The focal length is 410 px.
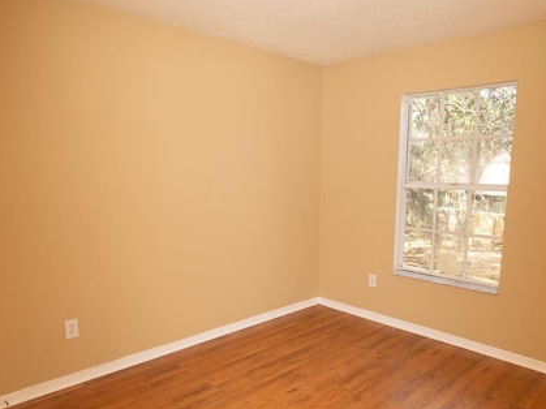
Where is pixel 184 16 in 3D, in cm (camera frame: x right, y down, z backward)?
(-58, -123, -280)

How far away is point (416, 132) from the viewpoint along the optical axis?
11.7 feet

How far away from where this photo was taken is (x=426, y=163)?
3.48 m

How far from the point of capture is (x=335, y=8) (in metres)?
2.59

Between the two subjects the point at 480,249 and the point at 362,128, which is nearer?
the point at 480,249

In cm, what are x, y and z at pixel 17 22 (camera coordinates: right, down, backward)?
(-140, -99, -237)

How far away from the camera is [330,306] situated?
13.6 ft

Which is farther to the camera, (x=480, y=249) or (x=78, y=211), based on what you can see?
(x=480, y=249)

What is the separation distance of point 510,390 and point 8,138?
11.1 ft

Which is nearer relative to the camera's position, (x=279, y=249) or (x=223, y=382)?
(x=223, y=382)

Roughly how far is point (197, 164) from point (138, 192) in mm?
514

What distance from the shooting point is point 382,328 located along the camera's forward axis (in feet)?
11.7

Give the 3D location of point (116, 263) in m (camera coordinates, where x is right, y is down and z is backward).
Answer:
(-1.06, 0.41, -2.81)

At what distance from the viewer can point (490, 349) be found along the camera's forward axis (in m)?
3.00

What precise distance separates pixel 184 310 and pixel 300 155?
5.87 ft

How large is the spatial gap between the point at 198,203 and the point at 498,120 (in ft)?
7.69

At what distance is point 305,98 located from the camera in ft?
13.0

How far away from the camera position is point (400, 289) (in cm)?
356

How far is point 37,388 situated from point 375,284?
2743mm

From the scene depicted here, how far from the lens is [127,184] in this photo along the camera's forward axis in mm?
2823

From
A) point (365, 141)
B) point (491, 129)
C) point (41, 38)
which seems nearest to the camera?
point (41, 38)

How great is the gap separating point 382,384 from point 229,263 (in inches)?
60.9

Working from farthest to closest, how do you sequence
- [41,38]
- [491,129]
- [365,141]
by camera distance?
1. [365,141]
2. [491,129]
3. [41,38]
